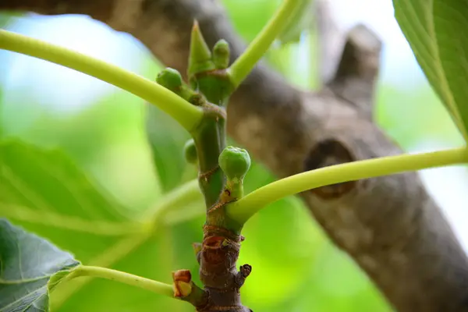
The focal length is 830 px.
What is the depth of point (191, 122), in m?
0.252
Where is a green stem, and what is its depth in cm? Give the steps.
Pixel: (123, 278)
Endpoints: (74, 269), (173, 289)
Size in the image = √((173 - 74)² + (289 - 269)²) = 101 px
Physical size ≈ 2.9 cm
Distance from the camera = focal length × physical size / size in the image = 830 × 2.9 / 101 = 23.8 cm
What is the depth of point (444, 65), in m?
0.247
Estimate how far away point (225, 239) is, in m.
0.240
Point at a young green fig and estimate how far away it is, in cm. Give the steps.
Pixel: (234, 163)
Endpoints: (229, 146), (239, 181)
Size in the image = √((239 - 229)² + (181 - 146)²) = 36 px
Physical size ≈ 1.0 cm
Distance from the camera = focal length × physical size / size in the image = 830 × 1.0 / 36 = 23.1 cm
